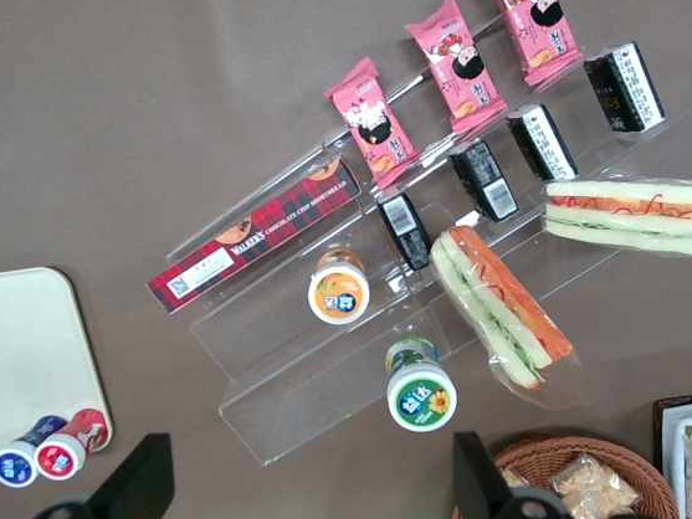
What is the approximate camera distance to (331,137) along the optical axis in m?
0.564

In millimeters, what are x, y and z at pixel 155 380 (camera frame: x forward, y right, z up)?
(641, -257, -164)

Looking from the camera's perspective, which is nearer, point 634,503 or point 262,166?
point 262,166

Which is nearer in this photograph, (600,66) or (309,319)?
(600,66)

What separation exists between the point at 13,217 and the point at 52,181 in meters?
0.073

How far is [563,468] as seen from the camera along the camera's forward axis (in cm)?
61.4

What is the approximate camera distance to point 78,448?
587 millimetres

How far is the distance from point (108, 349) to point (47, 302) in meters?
0.097

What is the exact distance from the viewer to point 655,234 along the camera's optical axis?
1.188 ft

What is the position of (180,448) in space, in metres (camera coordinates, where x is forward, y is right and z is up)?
(0.664, -0.233, -0.267)

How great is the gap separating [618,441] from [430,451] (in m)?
0.256

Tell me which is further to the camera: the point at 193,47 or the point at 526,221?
the point at 193,47

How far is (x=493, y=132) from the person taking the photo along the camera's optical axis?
0.515 m

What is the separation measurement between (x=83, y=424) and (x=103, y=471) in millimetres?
99

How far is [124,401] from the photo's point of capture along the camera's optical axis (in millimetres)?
650

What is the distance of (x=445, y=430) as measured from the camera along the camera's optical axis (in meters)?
0.645

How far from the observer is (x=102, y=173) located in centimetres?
58.3
